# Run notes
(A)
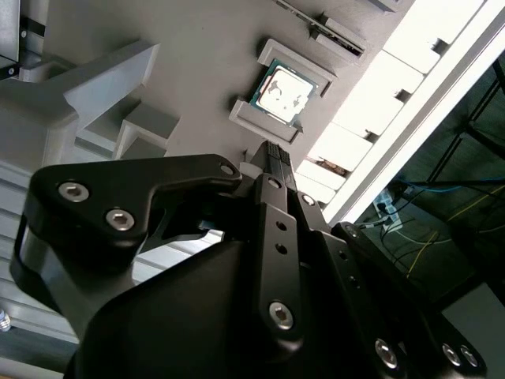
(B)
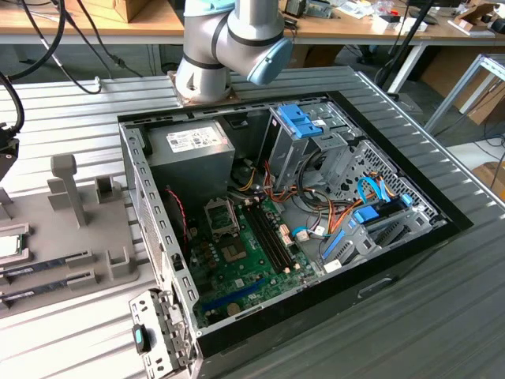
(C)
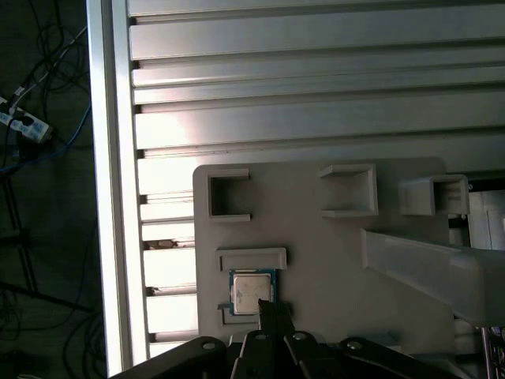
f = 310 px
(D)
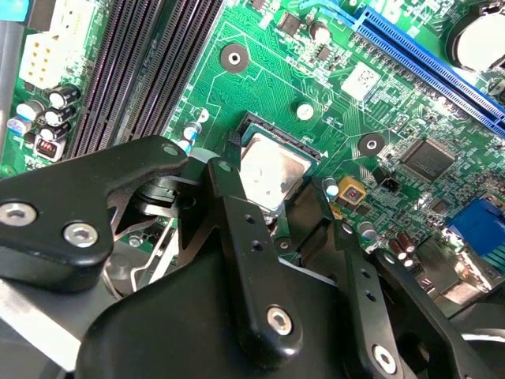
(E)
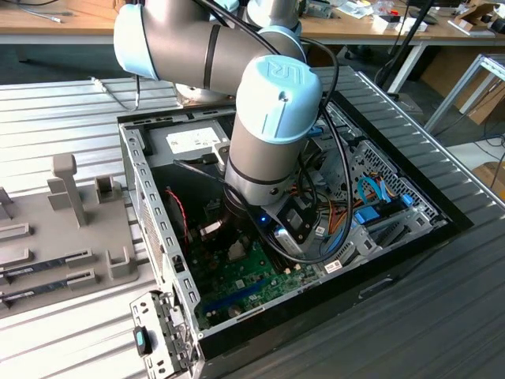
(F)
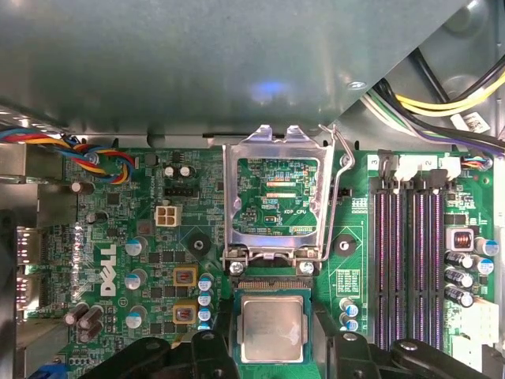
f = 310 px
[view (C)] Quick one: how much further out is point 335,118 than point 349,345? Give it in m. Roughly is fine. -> 0.17 m
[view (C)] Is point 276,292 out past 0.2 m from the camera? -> yes
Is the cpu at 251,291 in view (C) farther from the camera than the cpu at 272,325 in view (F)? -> yes
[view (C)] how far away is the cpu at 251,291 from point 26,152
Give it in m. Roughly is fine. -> 1.18 m
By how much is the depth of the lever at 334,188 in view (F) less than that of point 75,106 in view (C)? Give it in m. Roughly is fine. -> 0.96 m
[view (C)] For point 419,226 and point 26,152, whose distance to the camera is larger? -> point 26,152
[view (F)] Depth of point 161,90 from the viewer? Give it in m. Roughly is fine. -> 0.10 m
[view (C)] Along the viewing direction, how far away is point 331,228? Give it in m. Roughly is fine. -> 0.27 m
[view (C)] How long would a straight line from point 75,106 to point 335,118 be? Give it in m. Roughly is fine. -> 1.12 m
